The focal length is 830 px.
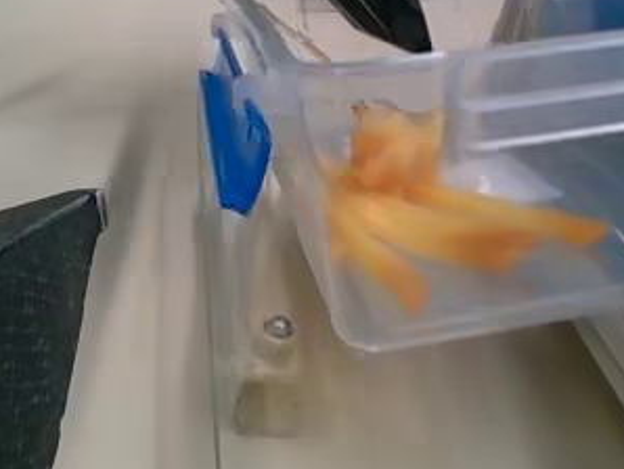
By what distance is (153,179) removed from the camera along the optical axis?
1.203ft

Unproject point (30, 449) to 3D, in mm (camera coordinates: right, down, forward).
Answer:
(-27, 20, 82)

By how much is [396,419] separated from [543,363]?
0.07 meters

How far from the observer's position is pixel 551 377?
0.31m

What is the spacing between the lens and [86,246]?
0.325 ft

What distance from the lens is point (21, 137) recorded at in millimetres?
371

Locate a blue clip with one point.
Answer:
(233, 132)

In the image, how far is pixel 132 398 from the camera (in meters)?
0.26

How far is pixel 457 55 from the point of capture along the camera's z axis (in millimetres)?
160

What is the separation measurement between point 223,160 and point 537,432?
0.473ft

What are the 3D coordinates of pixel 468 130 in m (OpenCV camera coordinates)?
(0.033, -0.022, 0.170)

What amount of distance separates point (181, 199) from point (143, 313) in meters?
0.08

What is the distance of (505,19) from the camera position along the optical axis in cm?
37.9

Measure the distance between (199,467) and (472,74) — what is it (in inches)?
5.61

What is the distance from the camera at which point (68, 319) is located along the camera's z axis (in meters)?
0.09
